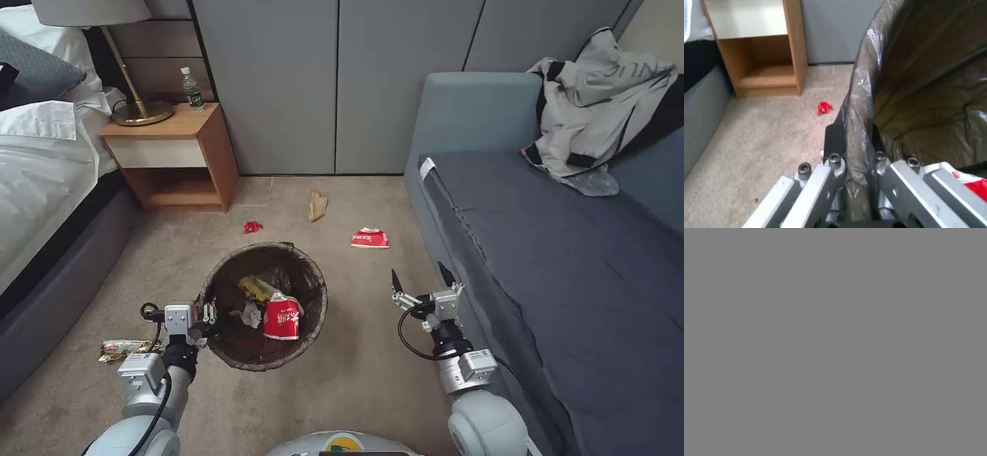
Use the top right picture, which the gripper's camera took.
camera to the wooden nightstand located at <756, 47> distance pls roughly 115.1 centimetres
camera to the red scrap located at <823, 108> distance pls roughly 85.4 centimetres
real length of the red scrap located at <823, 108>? roughly 8.5 centimetres
